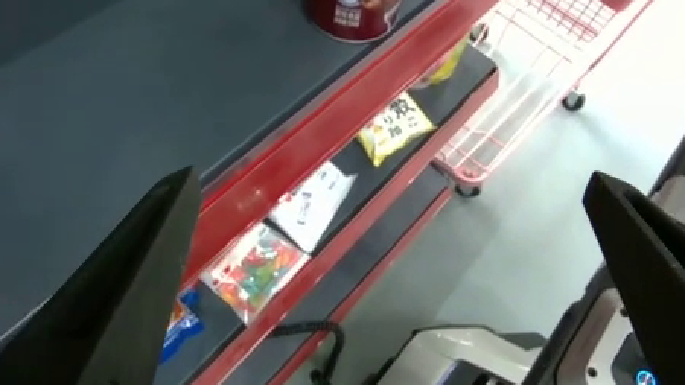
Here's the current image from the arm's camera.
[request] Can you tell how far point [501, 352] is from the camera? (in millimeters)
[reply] 1007mm
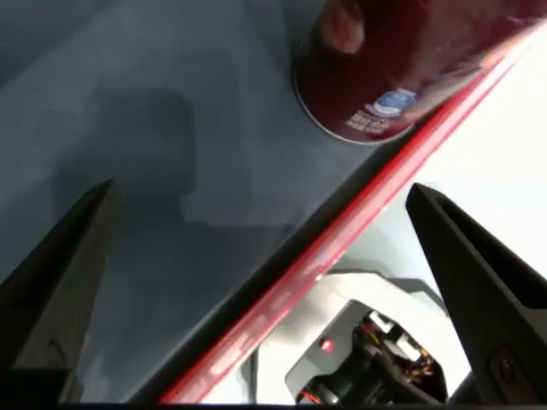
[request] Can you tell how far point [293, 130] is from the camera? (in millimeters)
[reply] 186mm
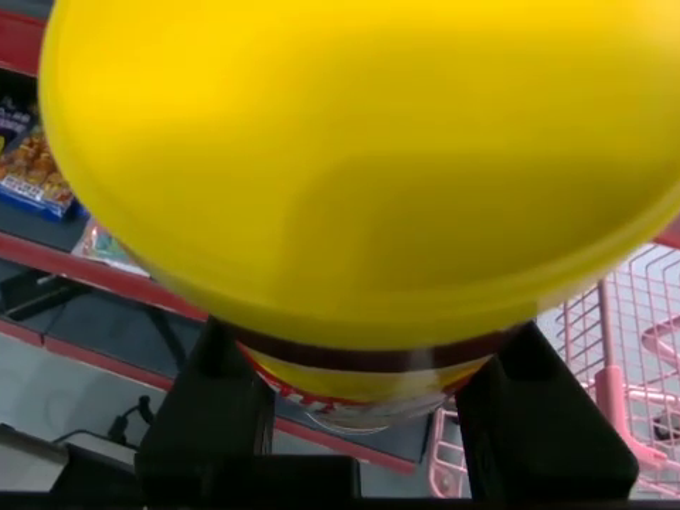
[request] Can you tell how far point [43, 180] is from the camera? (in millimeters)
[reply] 705mm
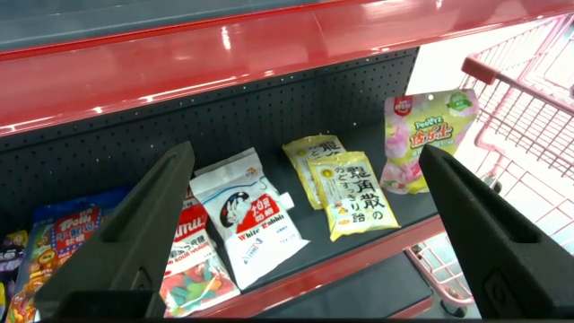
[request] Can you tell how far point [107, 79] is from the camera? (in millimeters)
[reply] 167mm
